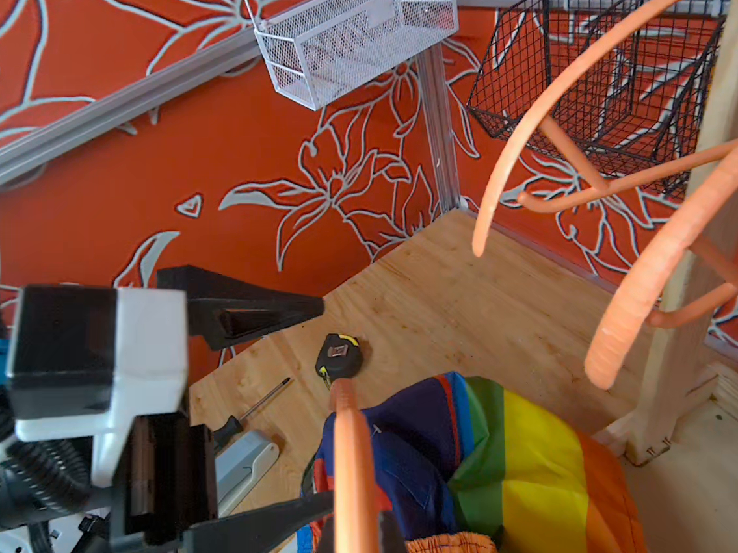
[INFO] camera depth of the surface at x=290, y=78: 60.9 centimeters.
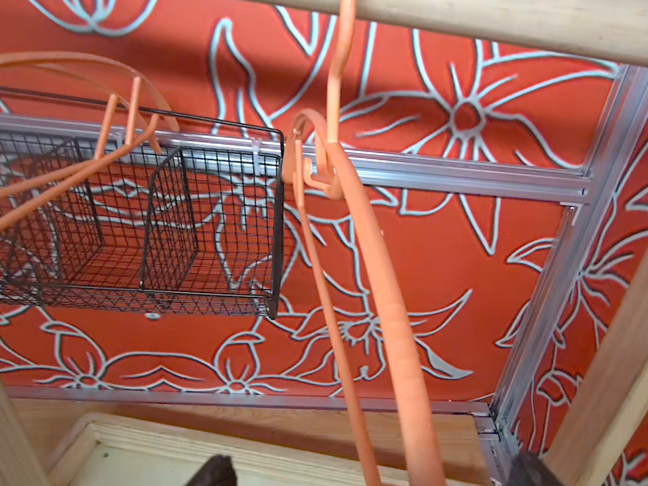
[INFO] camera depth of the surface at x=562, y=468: 28.8 centimeters.
